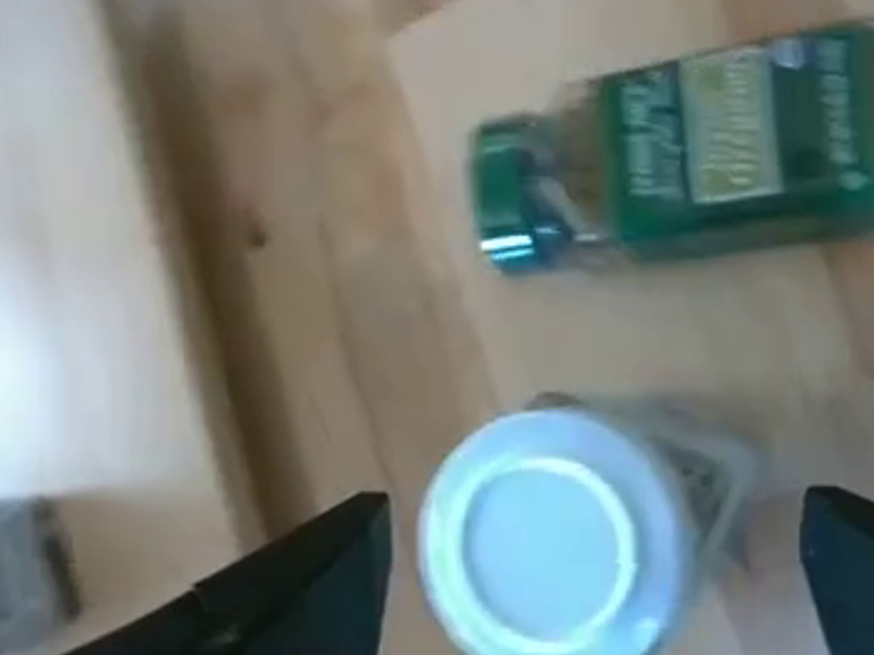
Using the camera on my hand, how far up or down is the green-lidded jar at pixel (746, 147) from where I point? Answer in a sentence.
In the gripper's frame, the green-lidded jar at pixel (746, 147) sits relative to its pointing line, up or down, at 43 millimeters up.
How far left/right must the TCP travel to sit in line with the green-lidded jar at pixel (746, 147)? Answer in a sentence.
The horizontal offset in the image from the tool tip to the green-lidded jar at pixel (746, 147) is 39 millimeters right.
What is the projected distance from the fingertips to the white-lidded spice jar at pixel (589, 494) along the approach direction? Answer in a sentence.
Depth-wise, along the approach, the white-lidded spice jar at pixel (589, 494) lies in front of the fingers by 16 millimeters.
find the forward offset of the green-lidded jar at pixel (746, 147) from the fingertips along the tool axis
Answer in a sentence.
Looking down the gripper's axis, the fingertips are behind the green-lidded jar at pixel (746, 147) by 93 millimeters.
